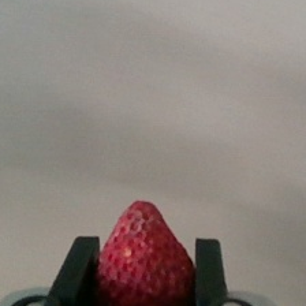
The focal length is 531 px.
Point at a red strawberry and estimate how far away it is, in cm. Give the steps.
Pixel: (144, 283)
Endpoints: (96, 272), (195, 276)
Size in the image = sqrt((195 - 96)**2 + (276 - 272)**2) = 99 px
True size ~ 2.6 cm
Distance = focal length * true size / size in the image = 531 * 2.6 / 99 = 13.9 cm
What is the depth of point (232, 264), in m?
0.242
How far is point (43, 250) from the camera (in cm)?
25.9
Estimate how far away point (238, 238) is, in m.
0.239
